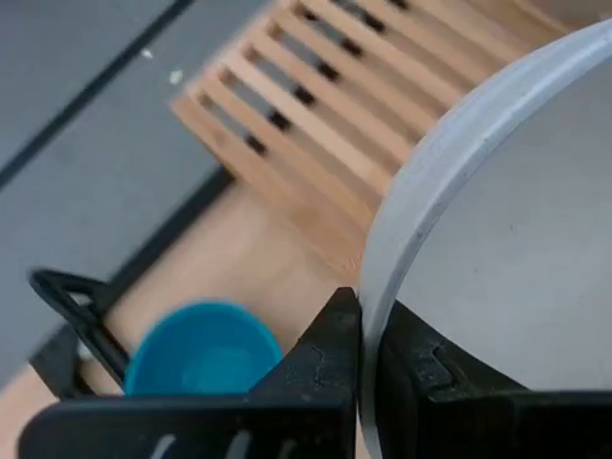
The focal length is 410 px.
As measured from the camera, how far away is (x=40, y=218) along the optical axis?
5.058 ft

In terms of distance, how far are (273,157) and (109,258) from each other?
1.319 meters

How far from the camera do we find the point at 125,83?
1.619 m

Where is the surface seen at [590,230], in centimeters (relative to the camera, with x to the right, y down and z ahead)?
(8.7, 0.0, 12.1)

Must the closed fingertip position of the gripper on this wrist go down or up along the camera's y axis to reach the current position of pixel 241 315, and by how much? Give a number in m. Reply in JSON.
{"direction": "down", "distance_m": 0.061}

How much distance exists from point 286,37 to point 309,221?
0.159 m

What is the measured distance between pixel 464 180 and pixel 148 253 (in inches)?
18.09

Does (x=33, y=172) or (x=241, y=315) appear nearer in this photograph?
(x=241, y=315)

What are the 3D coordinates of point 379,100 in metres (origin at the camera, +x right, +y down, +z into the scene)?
(0.055, -0.096, 0.304)

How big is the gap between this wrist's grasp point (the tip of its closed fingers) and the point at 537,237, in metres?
0.058

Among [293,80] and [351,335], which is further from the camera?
[293,80]

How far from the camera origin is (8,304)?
1478mm

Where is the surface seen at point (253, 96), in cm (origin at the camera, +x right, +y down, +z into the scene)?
(-4.2, -10.7, 33.5)

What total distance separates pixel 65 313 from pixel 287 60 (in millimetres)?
347

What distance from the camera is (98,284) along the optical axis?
0.505m

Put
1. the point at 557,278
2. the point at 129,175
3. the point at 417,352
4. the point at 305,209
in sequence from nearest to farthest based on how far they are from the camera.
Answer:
1. the point at 417,352
2. the point at 557,278
3. the point at 305,209
4. the point at 129,175

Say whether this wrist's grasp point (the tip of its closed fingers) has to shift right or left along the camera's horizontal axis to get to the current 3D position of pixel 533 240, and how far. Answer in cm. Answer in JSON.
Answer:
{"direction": "right", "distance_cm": 5.3}

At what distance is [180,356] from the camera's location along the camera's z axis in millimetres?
413

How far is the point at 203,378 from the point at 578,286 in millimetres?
371

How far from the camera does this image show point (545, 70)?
6.8 centimetres

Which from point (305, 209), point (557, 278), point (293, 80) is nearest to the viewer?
point (557, 278)

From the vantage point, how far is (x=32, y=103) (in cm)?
167.9

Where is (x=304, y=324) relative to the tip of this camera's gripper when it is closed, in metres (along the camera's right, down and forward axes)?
(-0.018, 0.081, 0.332)

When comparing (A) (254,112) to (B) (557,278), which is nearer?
(B) (557,278)

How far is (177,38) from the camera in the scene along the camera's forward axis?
162.3 cm

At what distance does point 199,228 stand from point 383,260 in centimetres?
42.8

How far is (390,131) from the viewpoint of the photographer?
0.295 meters
